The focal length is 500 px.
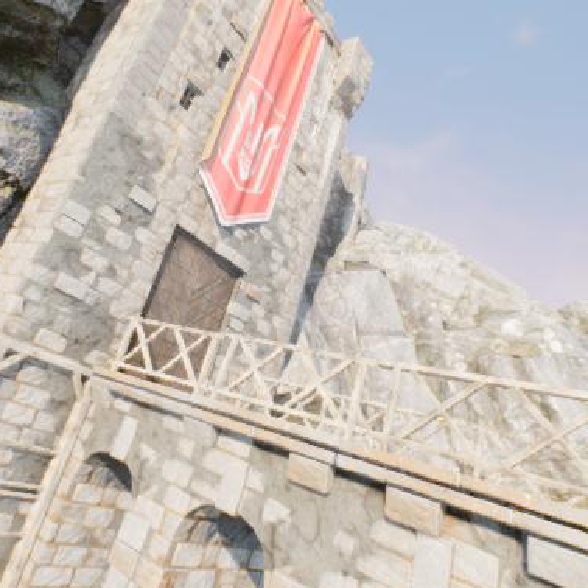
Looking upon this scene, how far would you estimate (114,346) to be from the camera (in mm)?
11274

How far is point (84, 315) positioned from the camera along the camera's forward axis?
1056 cm

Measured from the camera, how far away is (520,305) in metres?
27.0

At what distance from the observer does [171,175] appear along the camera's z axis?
481 inches

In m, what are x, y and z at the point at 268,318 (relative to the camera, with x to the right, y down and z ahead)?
(-0.87, 0.67, 15.91)

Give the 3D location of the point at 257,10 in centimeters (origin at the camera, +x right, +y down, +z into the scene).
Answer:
(-113, -887, 1442)

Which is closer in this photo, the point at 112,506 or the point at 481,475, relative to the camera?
the point at 112,506

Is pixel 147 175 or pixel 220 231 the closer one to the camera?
pixel 147 175

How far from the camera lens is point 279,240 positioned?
16106mm

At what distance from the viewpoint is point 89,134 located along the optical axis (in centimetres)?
1052

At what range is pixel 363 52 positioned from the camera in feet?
62.2

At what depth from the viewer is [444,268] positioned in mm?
26017

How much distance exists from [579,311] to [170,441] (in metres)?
25.9

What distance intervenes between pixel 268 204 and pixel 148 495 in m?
9.13

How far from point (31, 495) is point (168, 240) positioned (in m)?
6.13

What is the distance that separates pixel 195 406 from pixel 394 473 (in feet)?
12.3

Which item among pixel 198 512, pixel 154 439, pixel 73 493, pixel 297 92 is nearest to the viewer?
pixel 198 512

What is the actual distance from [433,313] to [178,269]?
15670 mm

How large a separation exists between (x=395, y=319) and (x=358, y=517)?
1577 cm

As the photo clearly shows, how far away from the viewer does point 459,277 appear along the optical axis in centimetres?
2617

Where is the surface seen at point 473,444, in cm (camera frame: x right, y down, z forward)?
(685, 564, 2139)

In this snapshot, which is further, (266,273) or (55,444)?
(266,273)

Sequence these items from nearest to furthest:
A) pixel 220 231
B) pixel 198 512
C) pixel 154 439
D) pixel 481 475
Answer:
pixel 198 512 < pixel 154 439 < pixel 220 231 < pixel 481 475
